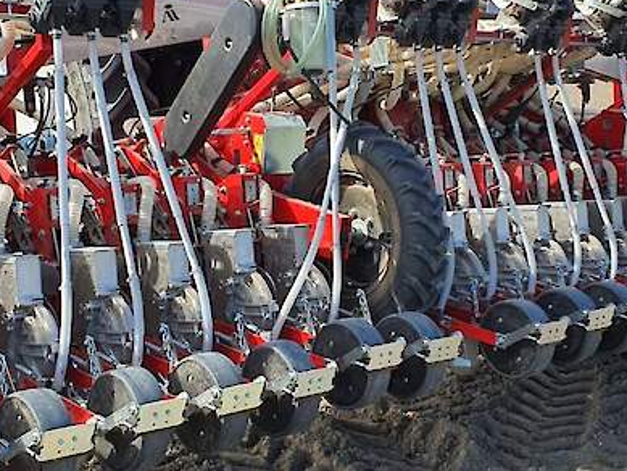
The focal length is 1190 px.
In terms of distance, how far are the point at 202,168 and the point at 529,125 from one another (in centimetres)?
255

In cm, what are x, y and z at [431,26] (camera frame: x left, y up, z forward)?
(-42, 75, 422)

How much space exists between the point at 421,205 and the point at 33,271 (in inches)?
56.7

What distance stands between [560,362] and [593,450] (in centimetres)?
37

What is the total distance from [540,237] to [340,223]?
4.36ft

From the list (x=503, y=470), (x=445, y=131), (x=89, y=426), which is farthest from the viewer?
(x=445, y=131)

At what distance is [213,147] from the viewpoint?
4538 mm

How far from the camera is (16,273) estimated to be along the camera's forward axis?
3.45 meters

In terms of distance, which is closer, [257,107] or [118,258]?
[118,258]

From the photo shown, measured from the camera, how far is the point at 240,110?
15.1ft

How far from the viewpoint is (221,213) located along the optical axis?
4.29m

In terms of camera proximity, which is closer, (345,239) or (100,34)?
(100,34)

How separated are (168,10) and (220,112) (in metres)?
0.98

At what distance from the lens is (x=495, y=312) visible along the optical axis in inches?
169

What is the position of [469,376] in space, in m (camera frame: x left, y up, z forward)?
(-0.69, -0.62, 5.28)

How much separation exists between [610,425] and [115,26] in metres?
2.60

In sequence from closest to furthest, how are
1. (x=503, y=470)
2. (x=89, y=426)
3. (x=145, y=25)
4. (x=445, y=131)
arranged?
(x=89, y=426) → (x=145, y=25) → (x=503, y=470) → (x=445, y=131)

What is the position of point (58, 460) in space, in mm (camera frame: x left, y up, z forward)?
(626, -551, 2961)

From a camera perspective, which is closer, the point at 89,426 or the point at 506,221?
the point at 89,426

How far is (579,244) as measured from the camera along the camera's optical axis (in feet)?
16.2

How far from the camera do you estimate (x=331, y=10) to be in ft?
12.1

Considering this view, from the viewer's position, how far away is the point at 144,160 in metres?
4.21

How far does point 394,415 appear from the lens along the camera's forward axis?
15.6 feet
